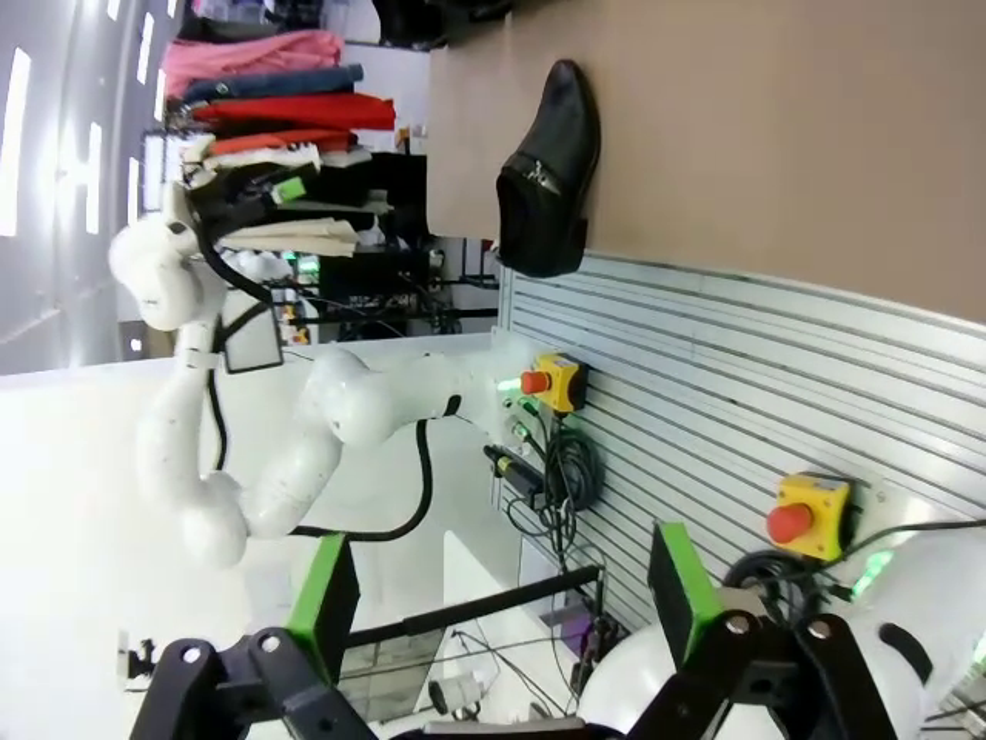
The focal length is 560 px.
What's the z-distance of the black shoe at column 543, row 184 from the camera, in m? Depth: 0.608 metres.
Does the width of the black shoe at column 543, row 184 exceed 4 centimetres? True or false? True
